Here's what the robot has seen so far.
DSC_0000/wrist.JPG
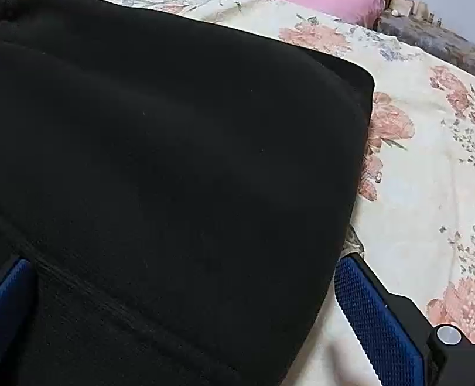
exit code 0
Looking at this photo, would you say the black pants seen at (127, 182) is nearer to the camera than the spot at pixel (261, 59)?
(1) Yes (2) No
(1) Yes
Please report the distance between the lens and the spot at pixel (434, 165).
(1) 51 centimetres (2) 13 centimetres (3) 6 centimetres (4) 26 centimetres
(4) 26 centimetres
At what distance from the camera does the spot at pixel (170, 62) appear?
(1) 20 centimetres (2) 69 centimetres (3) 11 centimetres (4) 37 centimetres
(1) 20 centimetres
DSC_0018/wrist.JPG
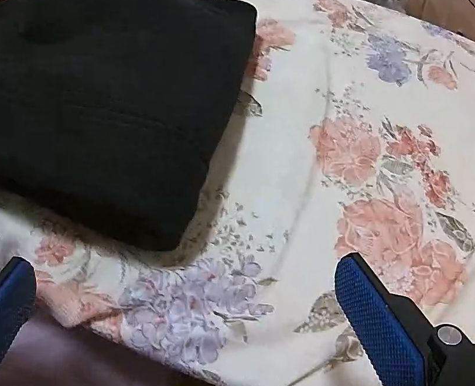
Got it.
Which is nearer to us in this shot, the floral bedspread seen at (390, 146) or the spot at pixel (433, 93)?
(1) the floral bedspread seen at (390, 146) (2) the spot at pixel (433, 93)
(1) the floral bedspread seen at (390, 146)
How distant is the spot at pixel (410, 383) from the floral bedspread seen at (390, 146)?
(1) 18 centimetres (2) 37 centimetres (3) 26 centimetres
(3) 26 centimetres
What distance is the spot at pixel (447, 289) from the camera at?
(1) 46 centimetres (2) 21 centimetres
(2) 21 centimetres
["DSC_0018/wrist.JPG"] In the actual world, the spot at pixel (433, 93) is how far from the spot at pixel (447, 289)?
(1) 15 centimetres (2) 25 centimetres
(2) 25 centimetres
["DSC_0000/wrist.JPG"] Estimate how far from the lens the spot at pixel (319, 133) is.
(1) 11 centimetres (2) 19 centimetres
(2) 19 centimetres
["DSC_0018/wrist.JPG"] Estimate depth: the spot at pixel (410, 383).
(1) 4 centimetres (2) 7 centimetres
(2) 7 centimetres
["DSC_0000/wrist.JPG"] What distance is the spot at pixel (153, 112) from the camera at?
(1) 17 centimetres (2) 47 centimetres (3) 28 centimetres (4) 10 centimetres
(1) 17 centimetres
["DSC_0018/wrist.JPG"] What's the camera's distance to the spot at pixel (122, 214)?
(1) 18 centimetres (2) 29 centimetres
(1) 18 centimetres
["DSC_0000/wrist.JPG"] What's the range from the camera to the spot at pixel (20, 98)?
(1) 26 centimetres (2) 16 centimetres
(2) 16 centimetres
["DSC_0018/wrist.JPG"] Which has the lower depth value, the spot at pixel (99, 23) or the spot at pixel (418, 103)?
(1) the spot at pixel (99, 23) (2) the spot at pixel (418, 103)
(1) the spot at pixel (99, 23)
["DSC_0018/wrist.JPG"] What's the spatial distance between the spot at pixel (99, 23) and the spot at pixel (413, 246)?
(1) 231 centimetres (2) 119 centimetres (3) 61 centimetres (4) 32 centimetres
(4) 32 centimetres
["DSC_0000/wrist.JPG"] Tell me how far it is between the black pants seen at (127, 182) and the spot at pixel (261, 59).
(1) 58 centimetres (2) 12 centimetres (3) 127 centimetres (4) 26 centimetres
(2) 12 centimetres
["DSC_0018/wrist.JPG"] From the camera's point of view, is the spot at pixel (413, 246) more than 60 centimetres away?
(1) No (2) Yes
(1) No
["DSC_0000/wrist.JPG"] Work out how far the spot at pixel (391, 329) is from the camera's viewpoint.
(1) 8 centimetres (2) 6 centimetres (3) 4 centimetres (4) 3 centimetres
(1) 8 centimetres
